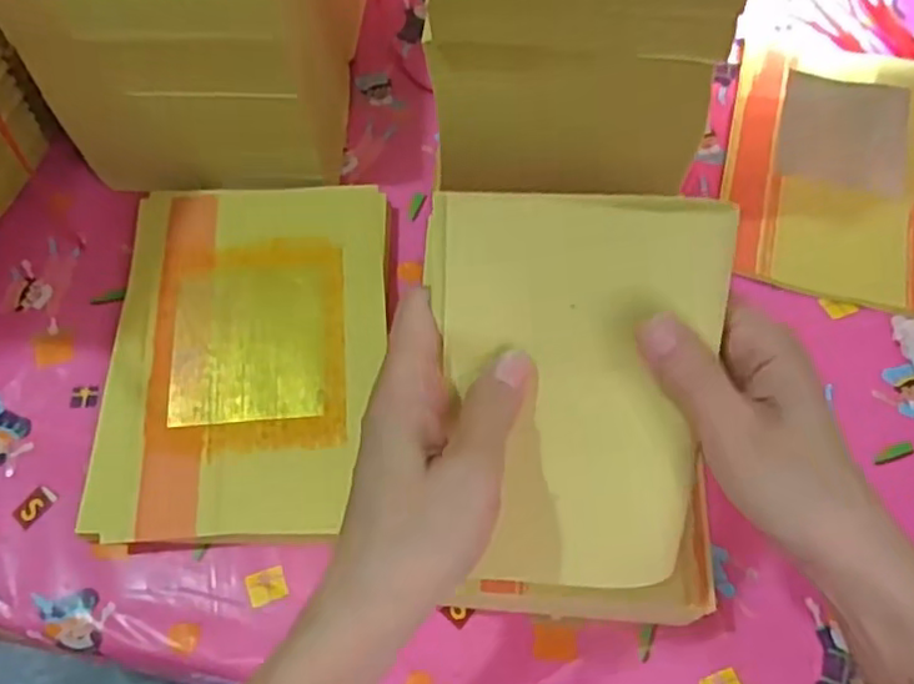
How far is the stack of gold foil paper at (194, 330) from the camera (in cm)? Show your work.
Endpoints: (276, 190), (205, 542)
Real span ≈ 22.2 cm
Apparent span = √((276 - 205)² + (542 - 190)²) = 359 px
Focal length ≈ 770 px
Distance = focal length · real span / apparent span = 770 · 22.2 / 359 = 47.6 cm
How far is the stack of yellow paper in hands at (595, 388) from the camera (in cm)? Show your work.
Endpoints: (579, 194), (579, 619)
Real span ≈ 16.7 cm
Apparent span = 619 - 194 = 425 px
Distance = focal length · real span / apparent span = 770 · 16.7 / 425 = 30.3 cm
